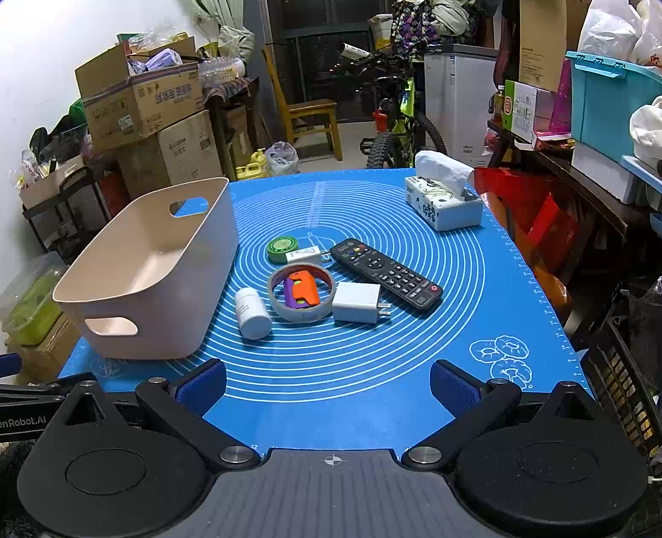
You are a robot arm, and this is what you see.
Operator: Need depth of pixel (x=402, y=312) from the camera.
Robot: 14.5 inches, roughly.
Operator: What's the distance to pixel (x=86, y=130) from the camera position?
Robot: About 37.3 inches from the camera.
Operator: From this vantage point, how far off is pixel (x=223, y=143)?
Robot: The depth is 55.5 inches.
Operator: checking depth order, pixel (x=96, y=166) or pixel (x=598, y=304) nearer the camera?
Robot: Pixel (x=598, y=304) is closer.
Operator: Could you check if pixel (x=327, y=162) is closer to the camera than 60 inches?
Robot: No
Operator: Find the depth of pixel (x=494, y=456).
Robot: Roughly 1.9 inches from the viewpoint.
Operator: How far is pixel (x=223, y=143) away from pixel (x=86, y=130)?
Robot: That's roughly 26.9 inches.
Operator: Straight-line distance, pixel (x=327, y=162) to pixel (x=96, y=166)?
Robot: It's about 63.7 inches.
